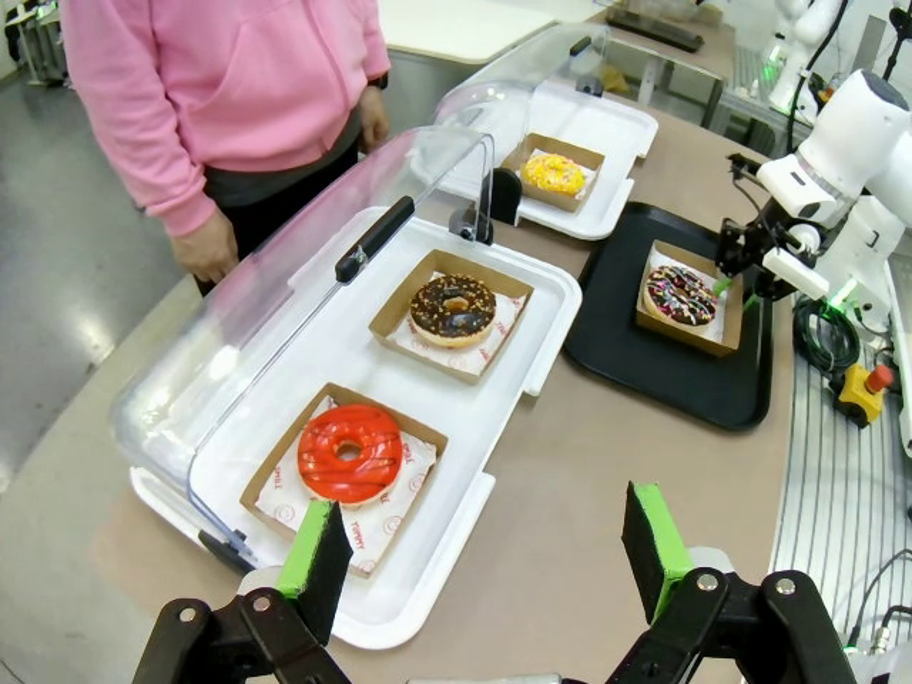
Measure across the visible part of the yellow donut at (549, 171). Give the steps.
True size ≈ 9.0 cm
Opposite edges: (523, 166), (583, 179)
Apparent size = √((583 − 523)² + (179 − 166)²) = 61 px
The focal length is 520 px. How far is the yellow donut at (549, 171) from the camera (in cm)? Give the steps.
Distance from the camera = focal length × true size ÷ apparent size = 520 × 9.0 ÷ 61 = 76.7 cm
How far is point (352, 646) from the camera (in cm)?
36.3
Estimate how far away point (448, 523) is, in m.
0.418
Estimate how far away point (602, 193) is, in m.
0.743
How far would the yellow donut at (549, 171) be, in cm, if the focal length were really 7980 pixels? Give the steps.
Distance from the camera = focal length × true size ÷ apparent size = 7980 × 9.0 ÷ 61 = 1177.4 cm
